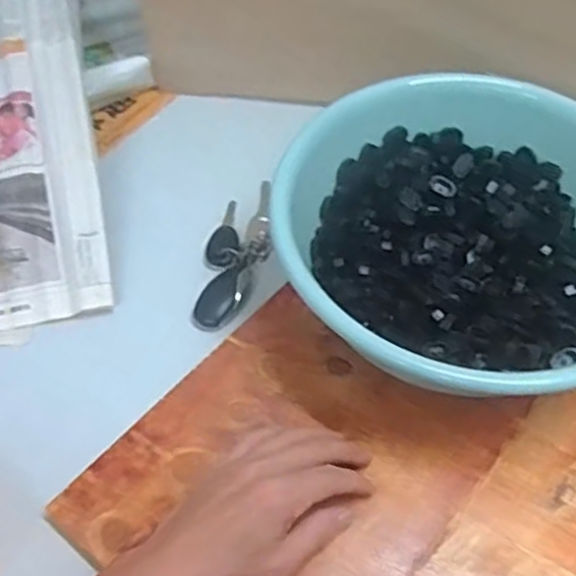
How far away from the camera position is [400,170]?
2.050ft

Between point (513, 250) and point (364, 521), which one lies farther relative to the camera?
point (513, 250)

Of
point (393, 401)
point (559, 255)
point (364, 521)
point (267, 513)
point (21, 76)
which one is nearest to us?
point (267, 513)

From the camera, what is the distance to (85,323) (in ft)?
1.927

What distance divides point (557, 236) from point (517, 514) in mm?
244

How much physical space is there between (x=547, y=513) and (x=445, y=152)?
31.8cm

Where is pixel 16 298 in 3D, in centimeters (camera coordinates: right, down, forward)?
(-23.0, 0.9, 59.3)

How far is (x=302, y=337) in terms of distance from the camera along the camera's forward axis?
1.881 feet

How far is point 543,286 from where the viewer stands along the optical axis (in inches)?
22.88

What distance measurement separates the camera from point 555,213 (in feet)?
1.992

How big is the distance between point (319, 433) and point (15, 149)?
1.239 ft

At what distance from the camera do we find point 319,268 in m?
0.561

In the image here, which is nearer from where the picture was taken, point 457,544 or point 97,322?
point 457,544

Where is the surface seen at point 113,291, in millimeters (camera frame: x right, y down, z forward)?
(-149, 4, 597)

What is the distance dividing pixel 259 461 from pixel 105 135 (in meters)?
0.441

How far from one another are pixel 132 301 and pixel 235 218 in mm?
129

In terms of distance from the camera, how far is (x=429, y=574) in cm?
45.3

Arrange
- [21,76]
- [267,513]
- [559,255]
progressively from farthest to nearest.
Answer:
1. [21,76]
2. [559,255]
3. [267,513]

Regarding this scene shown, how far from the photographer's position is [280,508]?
42.8 centimetres

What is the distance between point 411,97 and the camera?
23.89 inches

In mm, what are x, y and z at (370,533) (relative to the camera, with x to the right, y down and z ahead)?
(57, 169, 473)

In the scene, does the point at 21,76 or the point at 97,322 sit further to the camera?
the point at 21,76

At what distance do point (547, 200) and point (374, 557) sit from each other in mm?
340
